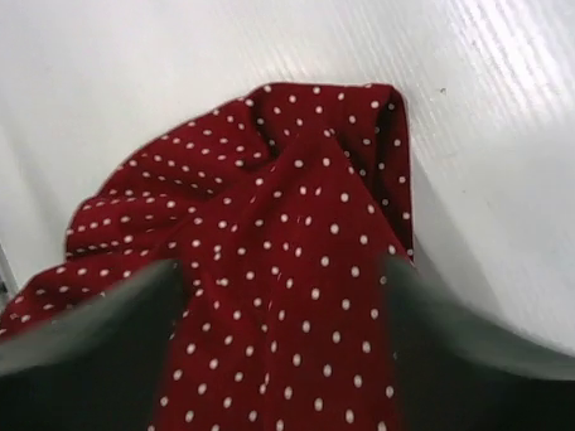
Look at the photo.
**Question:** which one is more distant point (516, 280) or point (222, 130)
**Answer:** point (222, 130)

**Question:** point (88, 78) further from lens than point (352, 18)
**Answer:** yes

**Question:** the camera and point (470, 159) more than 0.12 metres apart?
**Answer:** yes

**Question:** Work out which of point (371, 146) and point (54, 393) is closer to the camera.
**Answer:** point (54, 393)

